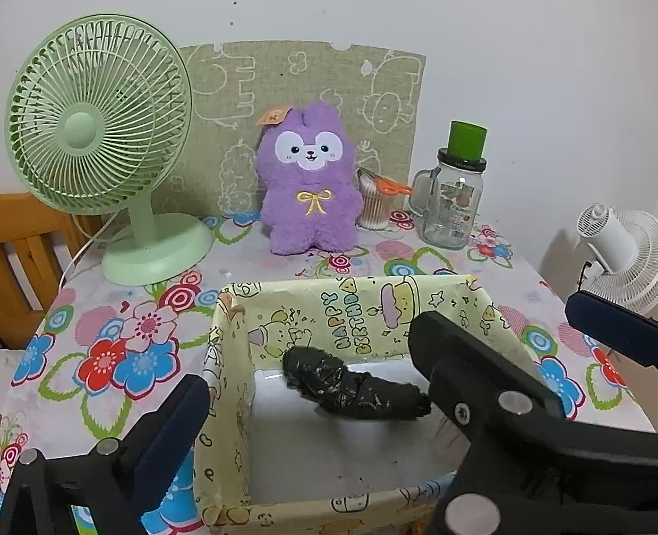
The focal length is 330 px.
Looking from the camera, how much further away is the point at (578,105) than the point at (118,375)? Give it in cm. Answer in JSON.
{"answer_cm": 23.9}
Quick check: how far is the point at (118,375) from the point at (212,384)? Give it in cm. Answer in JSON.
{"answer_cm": 17.7}
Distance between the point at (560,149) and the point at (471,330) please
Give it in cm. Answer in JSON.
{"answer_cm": 59.8}
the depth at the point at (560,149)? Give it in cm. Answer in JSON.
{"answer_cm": 55.2}
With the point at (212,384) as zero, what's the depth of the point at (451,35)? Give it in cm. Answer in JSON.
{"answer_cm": 25.7}
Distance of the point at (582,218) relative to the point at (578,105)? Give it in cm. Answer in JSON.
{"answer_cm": 25.9}
